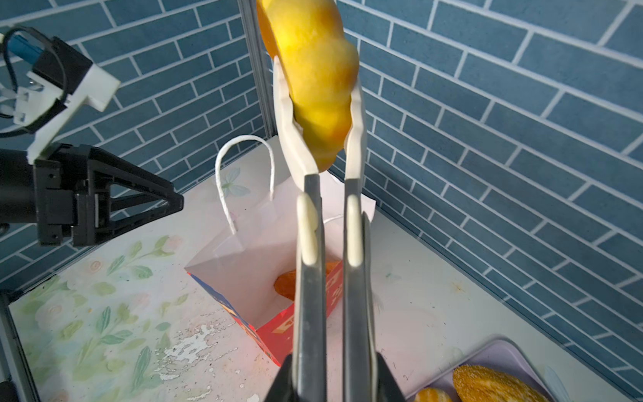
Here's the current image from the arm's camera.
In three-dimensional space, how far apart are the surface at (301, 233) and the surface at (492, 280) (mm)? 600 mm.
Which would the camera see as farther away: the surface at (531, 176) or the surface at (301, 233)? The surface at (531, 176).
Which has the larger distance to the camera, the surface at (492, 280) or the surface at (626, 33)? The surface at (492, 280).
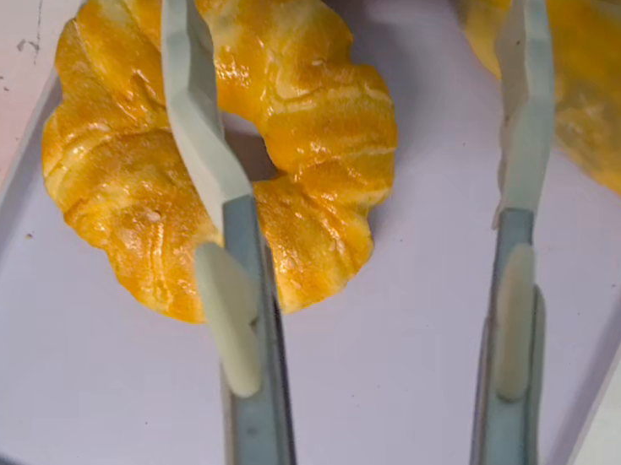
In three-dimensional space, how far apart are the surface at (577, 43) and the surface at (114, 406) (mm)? 237 mm.
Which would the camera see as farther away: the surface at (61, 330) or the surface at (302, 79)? The surface at (61, 330).
